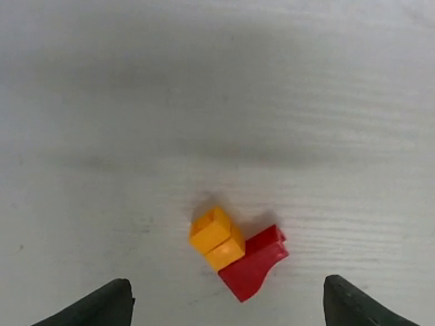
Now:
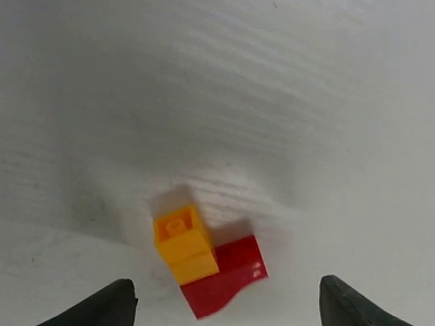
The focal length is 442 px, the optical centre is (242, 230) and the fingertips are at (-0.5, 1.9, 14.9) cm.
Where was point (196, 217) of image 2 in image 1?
[220, 213]
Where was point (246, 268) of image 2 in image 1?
[267, 250]
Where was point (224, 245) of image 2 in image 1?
[253, 236]
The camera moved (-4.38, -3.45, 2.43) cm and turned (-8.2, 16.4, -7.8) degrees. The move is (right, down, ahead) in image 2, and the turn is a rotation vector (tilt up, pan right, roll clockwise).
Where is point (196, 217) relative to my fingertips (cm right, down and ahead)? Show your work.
Same point in image 1: (220, 213)
Lens distortion: small
Without the rotation = (220, 213) rotated by (8.2, -16.4, 7.8) degrees = (94, 134)
Shift in x = 94 − 196 = -102 px
Pixels from centre = 94 − 242 = -148 px
Depth = (focal length × move right − pixels from centre × move ahead) / shift = (442 × (-4.38) − (-148) × 2.43) / (-102) = (-1935.96 − (-359.64)) / (-102) = -1576.32 / (-102) = 15.5 cm
Right of the camera = (x − centre x) × depth / focal length = (196 − 242) × 15.5 / 442 = -1.6 cm
Down from the camera = (y − centre y) × depth / focal length = (217 − 230) × 15.5 / 442 = -0.5 cm
Offset = (right, down, depth) − fingertips = (-1.6, -0.5, 15.5) − (-0.5, 1.9, 14.9) = (-1.1, -2.4, 0.6) cm
Would the fingertips close on that exact spot? no
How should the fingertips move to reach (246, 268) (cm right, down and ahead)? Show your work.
Same point in image 1: (267, 250)
Lens distortion: small
Without the rotation = (267, 250) rotated by (8.2, -16.4, 7.8) degrees = (140, 181)
Shift in x = 140 − 246 = -106 px
Pixels from centre = 140 − 242 = -102 px
Depth = (focal length × move right − pixels from centre × move ahead) / shift = (442 × (-4.38) − (-102) × 2.43) / (-106) = (-1935.96 − (-247.86)) / (-106) = -1688.1 / (-106) = 15.9 cm
Right of the camera = (x − centre x) × depth / focal length = (246 − 242) × 15.9 / 442 = 0.1 cm
Down from the camera = (y − centre y) × depth / focal length = (268 − 230) × 15.9 / 442 = 1.4 cm
Offset = (right, down, depth) − fingertips = (0.1, 1.4, 15.9) − (-0.5, 1.9, 14.9) = (0.6, -0.5, 1.0) cm
Would the fingertips close on that exact spot? maybe
